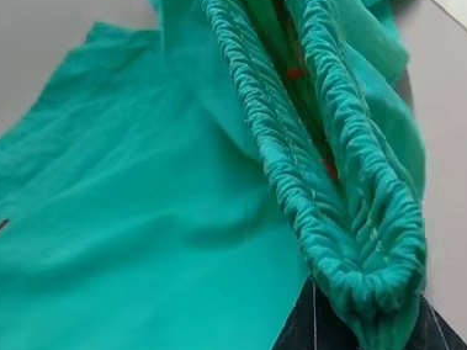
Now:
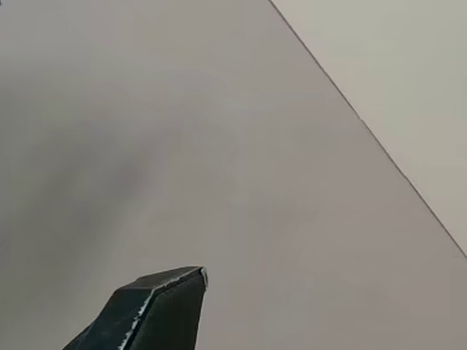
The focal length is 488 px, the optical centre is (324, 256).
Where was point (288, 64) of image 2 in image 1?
out of view
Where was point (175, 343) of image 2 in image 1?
on the gripper
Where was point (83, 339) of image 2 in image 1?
on the gripper
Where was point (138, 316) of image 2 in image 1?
on the gripper
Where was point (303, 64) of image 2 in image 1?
out of view
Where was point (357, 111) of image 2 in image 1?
out of view
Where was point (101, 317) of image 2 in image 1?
on the gripper
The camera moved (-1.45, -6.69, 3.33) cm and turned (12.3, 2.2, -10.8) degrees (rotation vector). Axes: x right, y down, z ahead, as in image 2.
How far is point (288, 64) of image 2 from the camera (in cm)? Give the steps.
Same point in image 1: out of view, so can't triangulate
Depth by eye ≈ 48.0 cm
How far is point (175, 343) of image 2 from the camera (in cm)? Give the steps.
Same point in image 1: it moves with the camera, so can't triangulate
Depth by eye ≈ 8.0 cm
